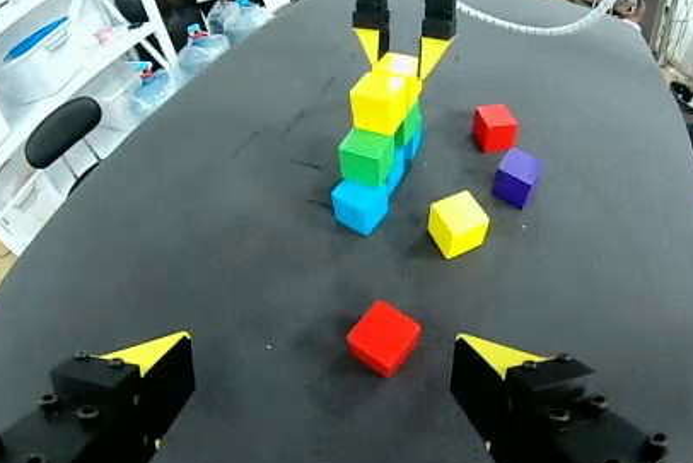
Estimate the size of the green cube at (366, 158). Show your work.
True span: about 3.7 cm
Edge pixels: (338, 151), (391, 164)
Apparent span = sqrt((391 - 338)^2 + (164 - 151)^2) = 55 px
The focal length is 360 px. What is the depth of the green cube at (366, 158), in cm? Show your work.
Distance = focal length * true span / apparent span = 360 * 3.7 / 55 = 24.2 cm
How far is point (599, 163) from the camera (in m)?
0.269
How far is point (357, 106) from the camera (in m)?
0.236
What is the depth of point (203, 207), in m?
0.312
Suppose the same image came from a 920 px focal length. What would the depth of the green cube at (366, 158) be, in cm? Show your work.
Distance = focal length * true span / apparent span = 920 * 3.7 / 55 = 61.9 cm
